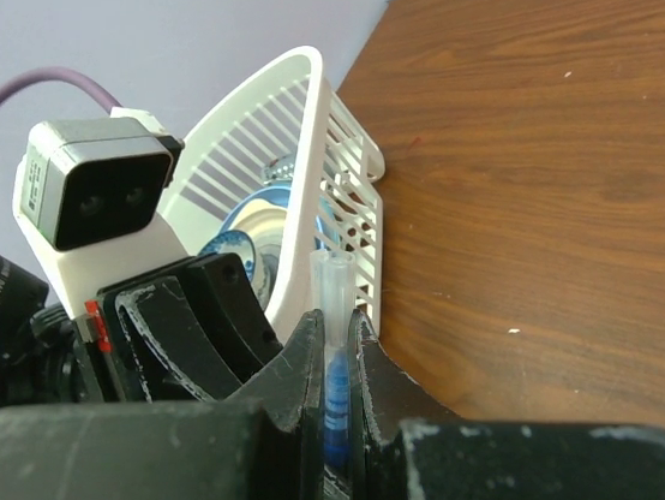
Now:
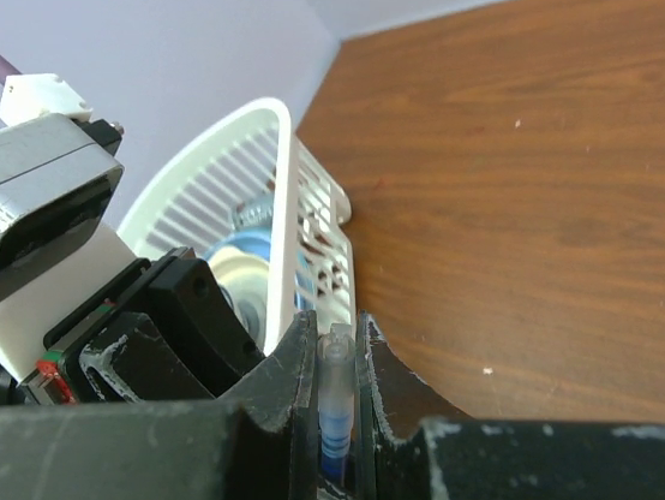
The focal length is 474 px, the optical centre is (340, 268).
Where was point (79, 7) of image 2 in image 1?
out of view
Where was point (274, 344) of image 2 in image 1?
[284, 280]
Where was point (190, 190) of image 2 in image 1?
[225, 143]
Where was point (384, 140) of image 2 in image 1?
[425, 96]
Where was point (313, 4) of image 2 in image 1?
out of view
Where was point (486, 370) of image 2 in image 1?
[512, 330]
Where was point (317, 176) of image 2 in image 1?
[352, 132]
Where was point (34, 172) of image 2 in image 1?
moved
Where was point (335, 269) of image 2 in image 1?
[365, 226]
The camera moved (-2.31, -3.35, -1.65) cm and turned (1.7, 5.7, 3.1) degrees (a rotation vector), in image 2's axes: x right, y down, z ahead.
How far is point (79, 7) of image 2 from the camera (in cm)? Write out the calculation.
Match in image 1: out of view, so can't triangulate
Depth: about 57.1 cm
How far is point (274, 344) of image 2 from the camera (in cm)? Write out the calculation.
Match in image 1: (284, 280)
Lens distortion: small
With the camera's turn undone = (284, 280) rotated by (-1.7, -5.7, -3.1) degrees = (237, 299)
Disparity in y = 299 - 344 = -45 px
Pixels from centre = 299 - 268 = 31 px
Depth = (focal length * move down - pixels from centre * move ahead) / disparity = (474 * (-3.35) - 31 * (-1.65)) / (-45) = (-1587.9 - (-51.15)) / (-45) = -1536.75 / (-45) = 34.1 cm
